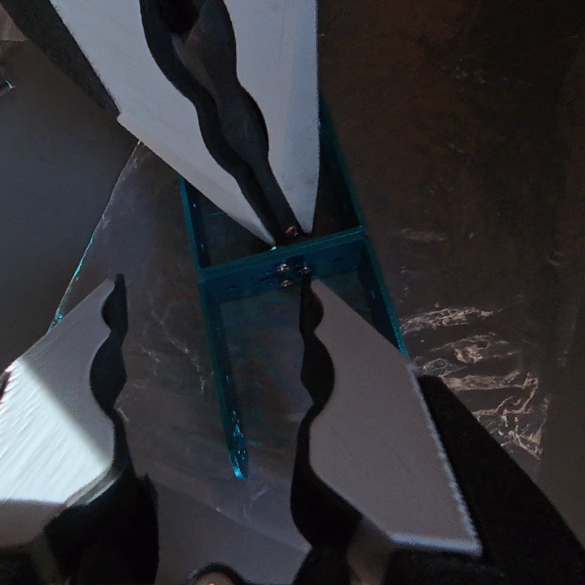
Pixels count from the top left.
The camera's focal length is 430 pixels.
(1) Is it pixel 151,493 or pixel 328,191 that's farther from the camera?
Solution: pixel 328,191
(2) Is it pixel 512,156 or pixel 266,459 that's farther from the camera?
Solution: pixel 512,156
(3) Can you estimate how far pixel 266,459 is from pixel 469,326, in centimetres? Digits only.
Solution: 8.1
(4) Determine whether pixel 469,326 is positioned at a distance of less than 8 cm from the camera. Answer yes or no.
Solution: no
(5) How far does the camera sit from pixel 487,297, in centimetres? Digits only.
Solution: 15.8
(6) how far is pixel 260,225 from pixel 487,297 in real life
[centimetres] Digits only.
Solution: 8.0
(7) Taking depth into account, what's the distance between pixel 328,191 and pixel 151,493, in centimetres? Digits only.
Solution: 12.7
